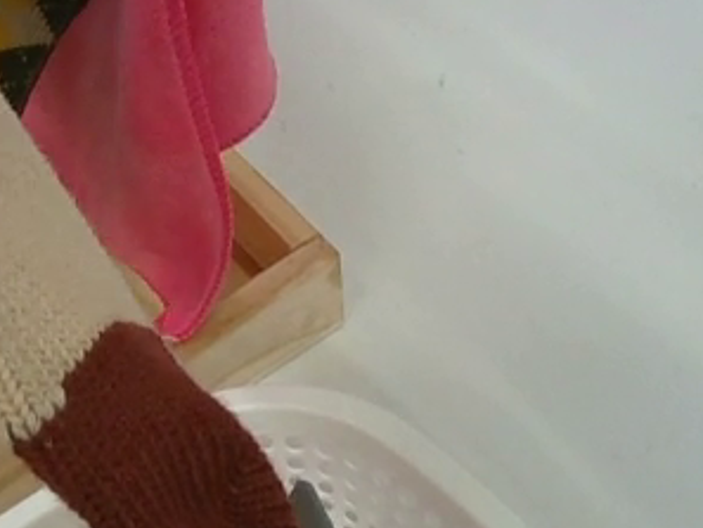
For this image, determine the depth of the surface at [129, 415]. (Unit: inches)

3.7 inches

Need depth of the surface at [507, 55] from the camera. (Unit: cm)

56.7 centimeters

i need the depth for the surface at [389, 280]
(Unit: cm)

46.6 centimeters

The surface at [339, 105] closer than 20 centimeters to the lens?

no

